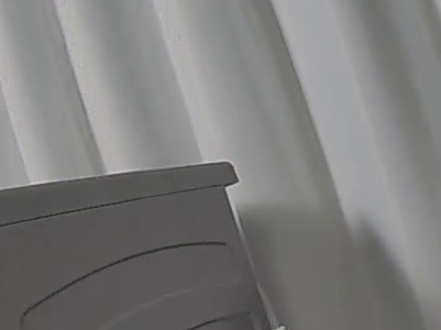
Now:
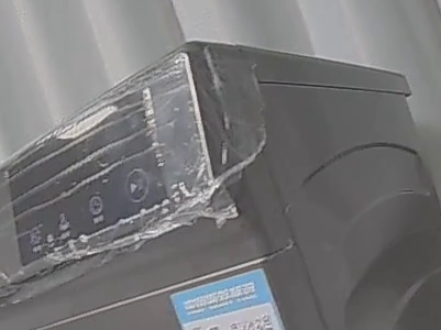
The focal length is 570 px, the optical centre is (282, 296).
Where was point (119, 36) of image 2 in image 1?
[23, 105]
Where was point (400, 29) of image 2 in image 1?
[253, 110]
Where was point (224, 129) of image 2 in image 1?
out of view
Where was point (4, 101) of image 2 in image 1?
out of view
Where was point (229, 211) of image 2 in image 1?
out of view
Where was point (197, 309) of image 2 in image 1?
out of view
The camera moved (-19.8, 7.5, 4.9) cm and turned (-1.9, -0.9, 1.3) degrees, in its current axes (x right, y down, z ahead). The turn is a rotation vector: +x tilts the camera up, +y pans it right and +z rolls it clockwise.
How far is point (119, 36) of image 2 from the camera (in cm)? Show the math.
Same point in image 1: (23, 105)
Lens distortion: too large to triangulate
Depth by eye ≈ 91.1 cm
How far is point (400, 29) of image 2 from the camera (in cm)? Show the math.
Same point in image 1: (253, 110)
Lens distortion: too large to triangulate
Depth by eye ≈ 74.4 cm
